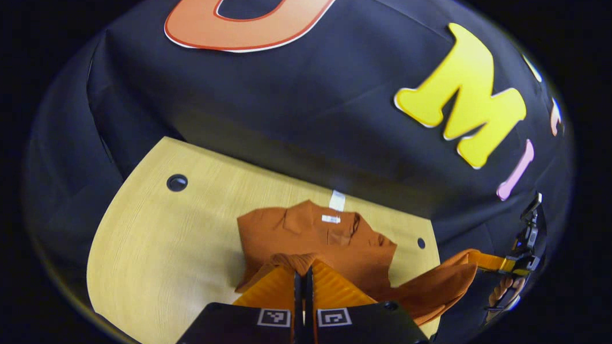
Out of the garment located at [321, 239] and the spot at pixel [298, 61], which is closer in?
Should be the spot at pixel [298, 61].

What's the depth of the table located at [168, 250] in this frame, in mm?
Its depth is about 263 mm.

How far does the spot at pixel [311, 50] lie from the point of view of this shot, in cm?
Roughly 19.9 cm.

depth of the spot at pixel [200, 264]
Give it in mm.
That's 273 mm.

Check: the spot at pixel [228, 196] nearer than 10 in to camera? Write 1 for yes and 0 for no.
0

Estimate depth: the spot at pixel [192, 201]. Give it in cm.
36.6 cm from the camera.

